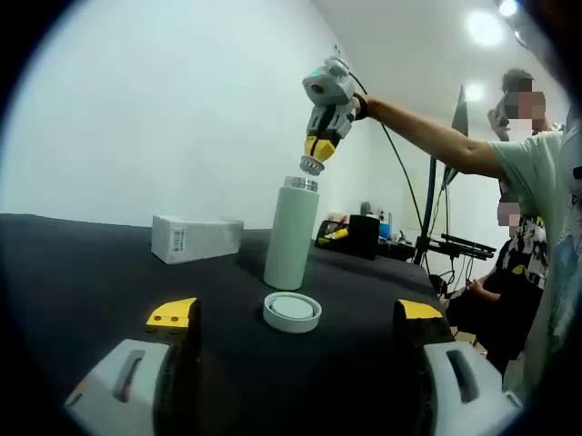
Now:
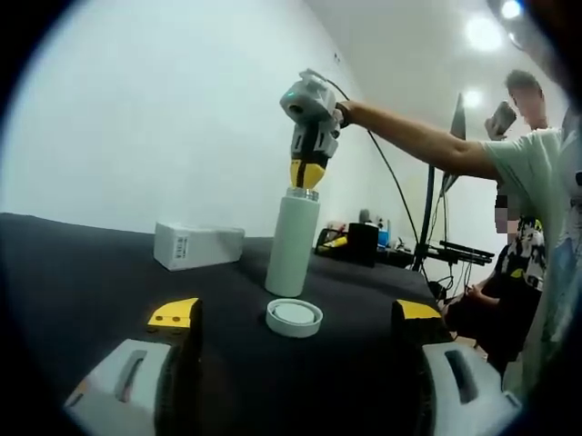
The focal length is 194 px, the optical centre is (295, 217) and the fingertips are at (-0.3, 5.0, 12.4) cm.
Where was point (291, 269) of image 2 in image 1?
[290, 262]
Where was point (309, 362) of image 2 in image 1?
[307, 359]
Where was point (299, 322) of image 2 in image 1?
[297, 317]
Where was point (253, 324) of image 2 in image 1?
[250, 319]
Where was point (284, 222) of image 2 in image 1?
[282, 214]
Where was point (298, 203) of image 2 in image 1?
[297, 193]
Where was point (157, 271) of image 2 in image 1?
[155, 266]
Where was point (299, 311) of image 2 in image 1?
[298, 305]
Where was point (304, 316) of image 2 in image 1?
[302, 311]
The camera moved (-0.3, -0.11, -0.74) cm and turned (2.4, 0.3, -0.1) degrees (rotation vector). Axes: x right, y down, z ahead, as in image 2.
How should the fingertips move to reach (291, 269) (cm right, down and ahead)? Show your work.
Match in image 1: (290, 262)
Lens distortion: small
Corrected for the turn = (290, 262) rotated by (-2.4, -0.3, 0.1) degrees = (289, 271)
Shift in x = 289 - 291 = -2 px, too small to triangulate
Depth ≈ 27.5 cm
Right of the camera = (x - centre x) × depth / focal length = (291 - 295) × 27.5 / 194 = -0.6 cm
Down from the camera = (y - centre y) × depth / focal length = (269 - 217) × 27.5 / 194 = 7.4 cm
From the fingertips = (right, down, depth) - fingertips = (-0.6, 7.4, 27.5) - (-0.3, 5.0, 12.4) = (-0.3, 2.4, 15.1) cm
Between the fingers? no
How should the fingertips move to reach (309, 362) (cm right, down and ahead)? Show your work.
Match in image 1: (307, 359)
Lens distortion: too large to triangulate
Depth ≈ 13.1 cm
Right of the camera ≈ 1.2 cm
Down from the camera ≈ 12.4 cm
From the fingertips = (right, down, depth) - fingertips = (1.2, 12.4, 13.1) - (-0.3, 5.0, 12.4) = (1.5, 7.4, 0.7) cm
Between the fingers? no
